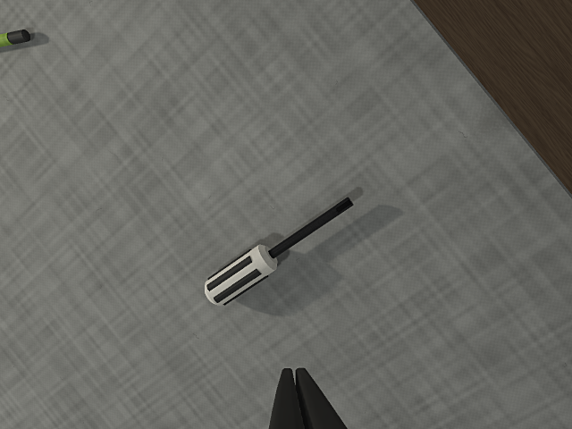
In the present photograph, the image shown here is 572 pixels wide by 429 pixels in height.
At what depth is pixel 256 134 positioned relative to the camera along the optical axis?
10.19 inches

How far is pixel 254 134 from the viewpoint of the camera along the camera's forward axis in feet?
0.85

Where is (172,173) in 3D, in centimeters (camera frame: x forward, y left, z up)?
(27.1, 7.7, 2.8)

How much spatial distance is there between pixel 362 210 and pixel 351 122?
5.4 cm

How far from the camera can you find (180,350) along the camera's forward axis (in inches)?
11.43

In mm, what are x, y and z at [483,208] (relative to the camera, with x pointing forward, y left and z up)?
(245, -117, 3)

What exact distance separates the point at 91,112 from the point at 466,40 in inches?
42.98

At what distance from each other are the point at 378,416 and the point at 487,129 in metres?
0.20

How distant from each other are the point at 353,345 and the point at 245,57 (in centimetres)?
19.9

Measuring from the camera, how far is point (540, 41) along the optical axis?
1.07 meters

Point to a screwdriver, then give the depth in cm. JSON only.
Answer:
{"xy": [260, 261], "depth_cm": 25.0}

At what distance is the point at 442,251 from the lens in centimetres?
25.2

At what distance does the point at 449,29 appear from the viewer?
1.09 meters

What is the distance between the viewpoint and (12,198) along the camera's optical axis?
0.29 metres

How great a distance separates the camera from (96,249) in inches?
11.38
